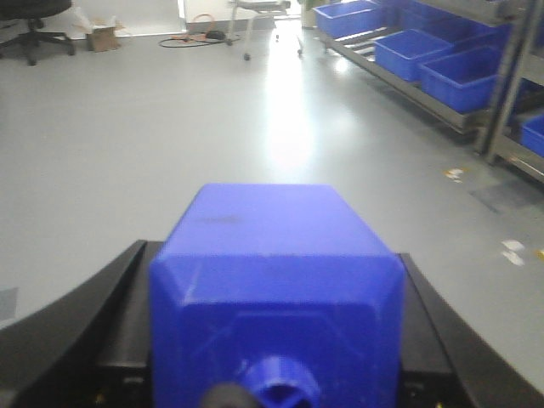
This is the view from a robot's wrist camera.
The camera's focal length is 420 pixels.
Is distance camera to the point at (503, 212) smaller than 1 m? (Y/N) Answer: N
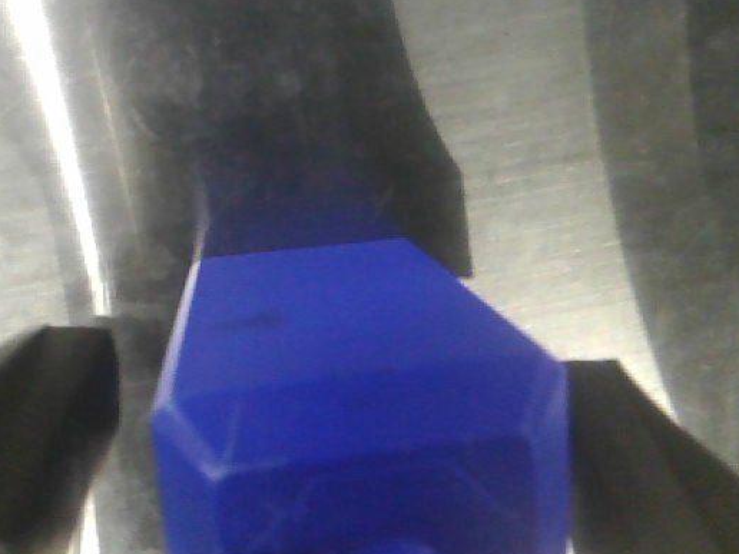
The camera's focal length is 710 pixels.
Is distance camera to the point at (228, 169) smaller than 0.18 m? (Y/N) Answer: Y
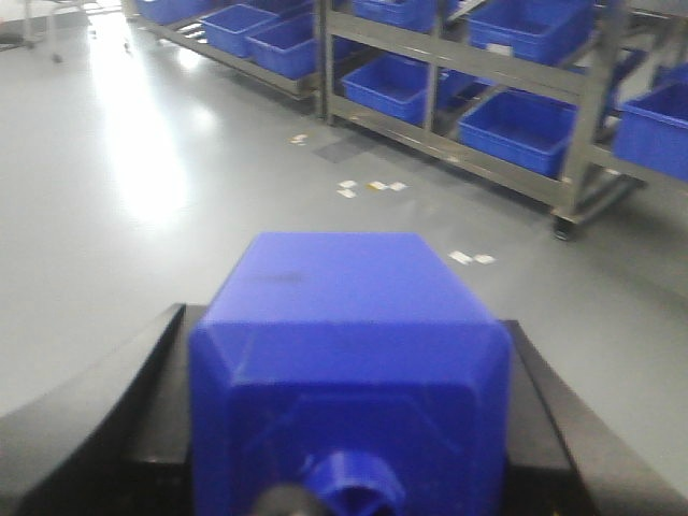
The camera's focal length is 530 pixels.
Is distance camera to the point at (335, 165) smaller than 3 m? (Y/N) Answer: Y
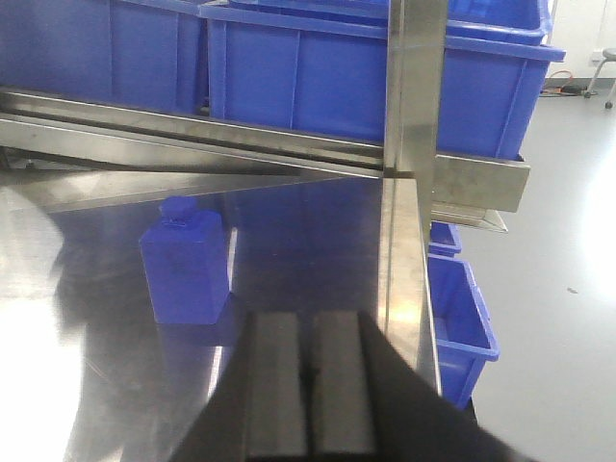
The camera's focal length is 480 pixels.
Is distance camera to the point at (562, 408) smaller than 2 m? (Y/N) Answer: Y
